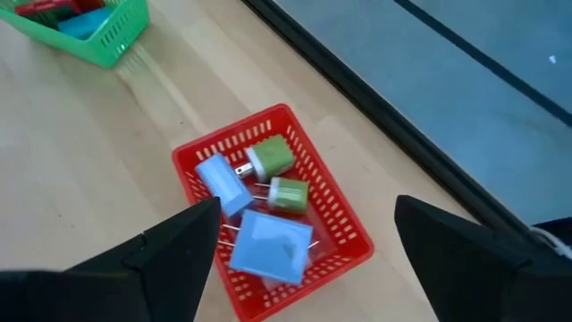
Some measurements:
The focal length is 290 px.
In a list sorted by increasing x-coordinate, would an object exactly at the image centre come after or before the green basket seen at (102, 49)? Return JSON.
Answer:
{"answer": "after"}
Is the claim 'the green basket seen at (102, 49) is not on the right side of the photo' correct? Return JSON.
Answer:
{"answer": "yes"}
